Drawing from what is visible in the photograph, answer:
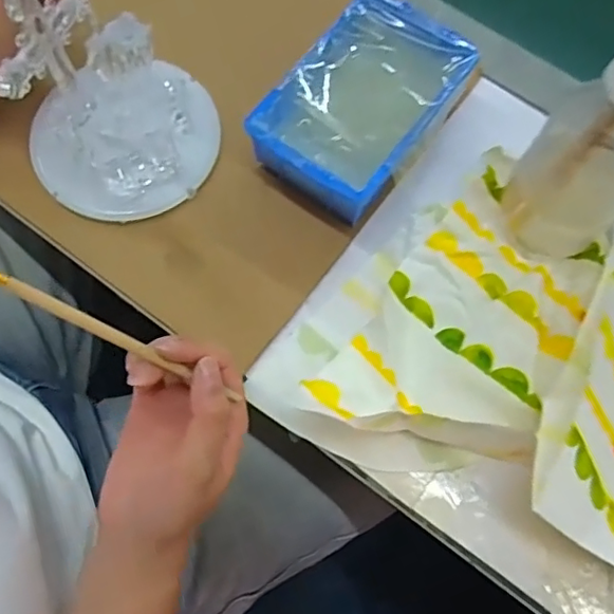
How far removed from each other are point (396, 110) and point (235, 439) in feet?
0.776

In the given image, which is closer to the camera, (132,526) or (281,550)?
(132,526)

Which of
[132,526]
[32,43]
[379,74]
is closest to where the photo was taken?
[132,526]

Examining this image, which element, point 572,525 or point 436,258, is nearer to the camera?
point 572,525

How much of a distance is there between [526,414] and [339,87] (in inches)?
9.62

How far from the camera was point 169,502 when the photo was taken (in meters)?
0.304

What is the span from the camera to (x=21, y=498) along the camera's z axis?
0.350 m

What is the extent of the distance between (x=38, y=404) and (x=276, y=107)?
0.907 ft

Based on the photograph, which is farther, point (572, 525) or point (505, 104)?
point (505, 104)

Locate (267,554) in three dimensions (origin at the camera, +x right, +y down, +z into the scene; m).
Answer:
(-0.032, 0.201, 0.498)

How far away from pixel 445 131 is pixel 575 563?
0.313m

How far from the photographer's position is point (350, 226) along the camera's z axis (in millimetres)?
424

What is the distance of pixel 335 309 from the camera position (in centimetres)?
41.2

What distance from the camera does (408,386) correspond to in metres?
0.390

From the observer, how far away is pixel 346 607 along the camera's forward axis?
1.028 metres

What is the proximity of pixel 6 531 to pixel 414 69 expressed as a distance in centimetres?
36.4

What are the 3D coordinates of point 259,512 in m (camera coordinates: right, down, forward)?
(-0.038, 0.164, 0.489)

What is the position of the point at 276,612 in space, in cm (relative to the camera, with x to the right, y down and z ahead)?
(-5.1, 51.7, 103.9)

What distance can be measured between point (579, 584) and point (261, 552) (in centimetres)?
24.1

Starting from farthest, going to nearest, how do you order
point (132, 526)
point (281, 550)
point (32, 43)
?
point (281, 550), point (32, 43), point (132, 526)

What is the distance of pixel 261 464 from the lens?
0.496m

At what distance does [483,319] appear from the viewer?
1.304 feet

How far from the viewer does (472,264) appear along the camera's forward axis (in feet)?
1.337
